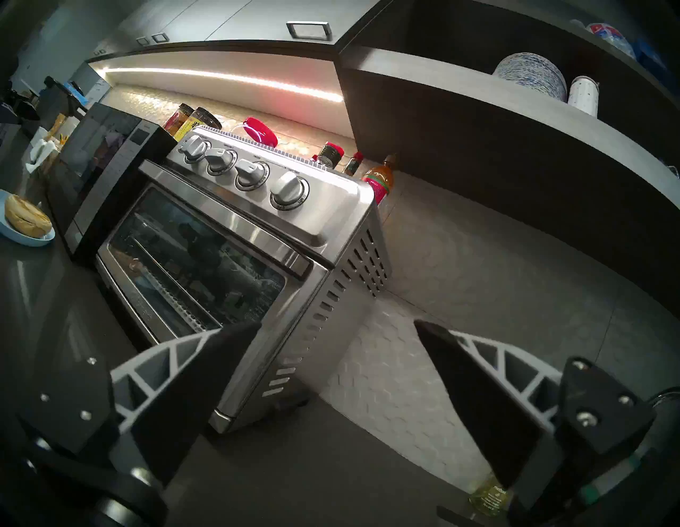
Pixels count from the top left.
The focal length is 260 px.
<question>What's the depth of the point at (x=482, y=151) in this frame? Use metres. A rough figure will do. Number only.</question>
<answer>0.48</answer>
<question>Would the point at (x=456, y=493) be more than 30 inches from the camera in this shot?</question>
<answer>nope</answer>
